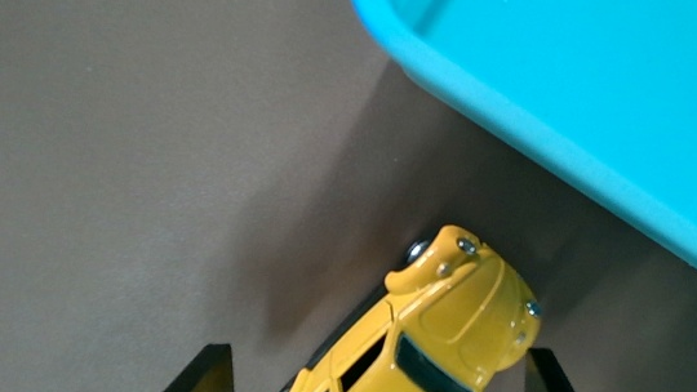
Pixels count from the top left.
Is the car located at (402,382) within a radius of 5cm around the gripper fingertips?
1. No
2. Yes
2. Yes
